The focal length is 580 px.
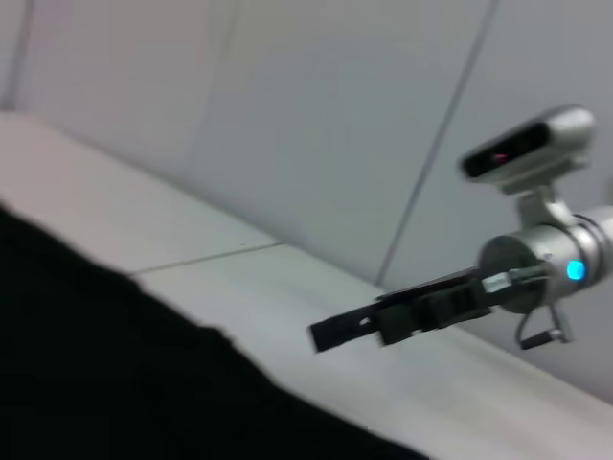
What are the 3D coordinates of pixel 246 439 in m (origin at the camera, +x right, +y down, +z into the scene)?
(-0.035, 0.137, 0.390)

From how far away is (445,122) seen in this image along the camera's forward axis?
83.7cm

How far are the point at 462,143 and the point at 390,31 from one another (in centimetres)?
19.5

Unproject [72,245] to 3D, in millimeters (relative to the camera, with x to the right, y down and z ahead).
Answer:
(-232, 13, 600)

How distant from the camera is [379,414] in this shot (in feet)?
1.673

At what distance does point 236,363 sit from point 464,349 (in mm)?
391

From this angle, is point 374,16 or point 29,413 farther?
point 374,16

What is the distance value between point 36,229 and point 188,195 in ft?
1.316

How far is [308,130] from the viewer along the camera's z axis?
916 millimetres

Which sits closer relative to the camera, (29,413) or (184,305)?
(29,413)

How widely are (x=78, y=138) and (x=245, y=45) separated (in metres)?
0.370

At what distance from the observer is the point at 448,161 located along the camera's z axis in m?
0.843

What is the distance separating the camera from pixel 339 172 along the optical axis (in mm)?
906

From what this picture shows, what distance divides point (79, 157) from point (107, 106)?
140 mm

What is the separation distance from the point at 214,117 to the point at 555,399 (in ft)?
2.145

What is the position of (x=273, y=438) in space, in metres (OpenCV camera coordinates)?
(-0.018, 0.140, 0.401)

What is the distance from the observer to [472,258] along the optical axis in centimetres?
84.6

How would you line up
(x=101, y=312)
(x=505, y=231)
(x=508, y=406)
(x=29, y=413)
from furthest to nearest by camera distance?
(x=505, y=231), (x=508, y=406), (x=101, y=312), (x=29, y=413)

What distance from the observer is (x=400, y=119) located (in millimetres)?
861

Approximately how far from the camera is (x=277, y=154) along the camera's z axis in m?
0.941

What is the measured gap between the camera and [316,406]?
46.7 cm

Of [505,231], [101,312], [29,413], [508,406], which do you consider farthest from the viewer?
[505,231]

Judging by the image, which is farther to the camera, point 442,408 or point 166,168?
point 166,168
